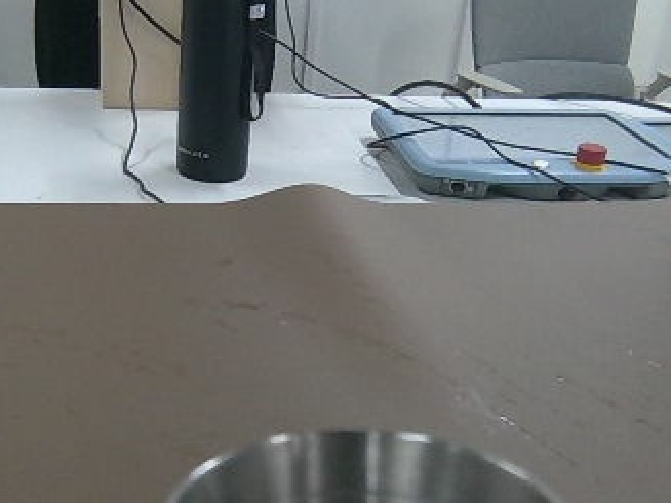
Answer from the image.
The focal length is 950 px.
From where the picture was taken, point (x=606, y=288) is about 51.1 centimeters away.
The nearer to the camera, of point (x=17, y=479) and point (x=524, y=50), is point (x=17, y=479).
From the viewpoint of this photo, point (x=651, y=347) is 45.3 centimeters away.
Of point (x=117, y=173) and point (x=546, y=444), the shallower in depth is point (x=546, y=444).
The camera is separated from point (x=56, y=335) by 40.5 centimeters.
